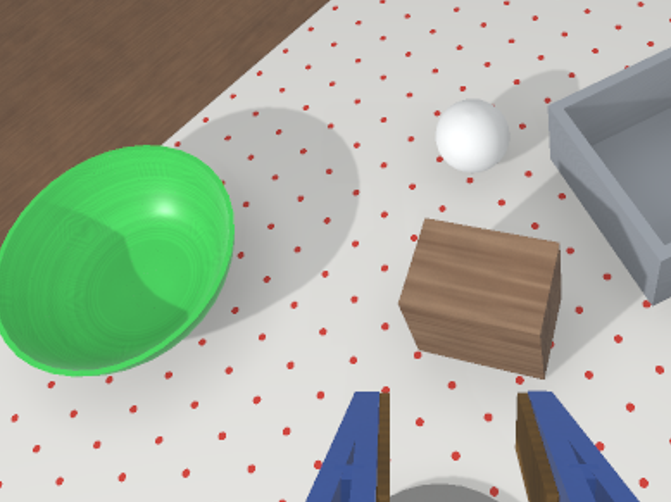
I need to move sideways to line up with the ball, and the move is 3.4 centimetres to the right.
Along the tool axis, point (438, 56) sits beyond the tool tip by 41.2 centimetres.
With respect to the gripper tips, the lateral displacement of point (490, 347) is 3.6 centimetres to the right.
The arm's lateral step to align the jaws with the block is 3.1 centimetres to the right.
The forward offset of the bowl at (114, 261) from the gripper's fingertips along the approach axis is 33.7 centimetres.
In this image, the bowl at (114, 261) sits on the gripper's left.
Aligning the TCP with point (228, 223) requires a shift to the left.
